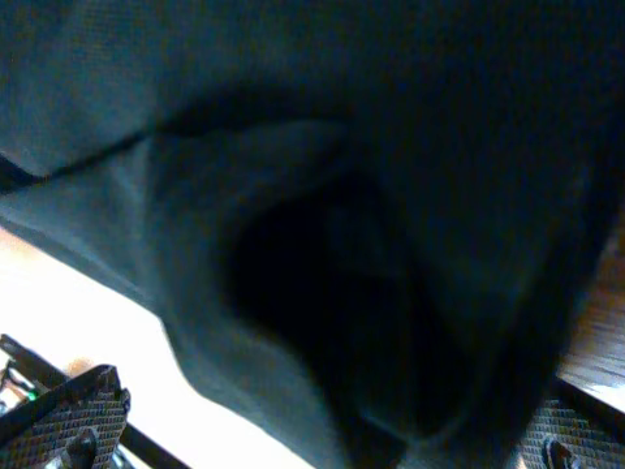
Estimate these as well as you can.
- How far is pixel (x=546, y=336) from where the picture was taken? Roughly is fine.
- It's roughly 8cm from the lens.
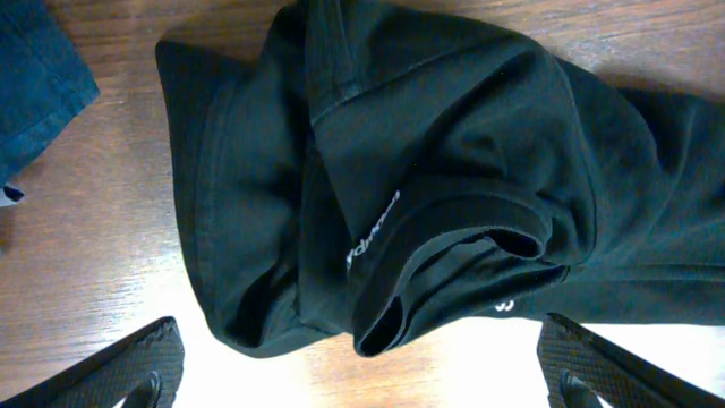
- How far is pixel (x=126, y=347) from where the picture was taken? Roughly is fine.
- It's roughly 7cm from the lens.
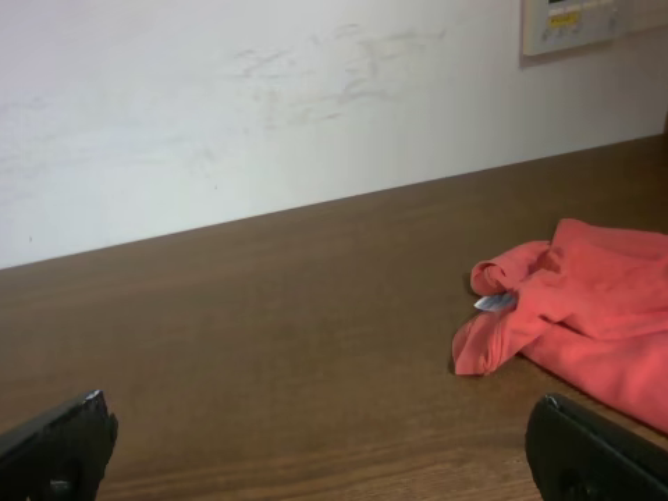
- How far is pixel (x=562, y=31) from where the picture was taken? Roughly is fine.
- It's roughly 55cm from the lens.
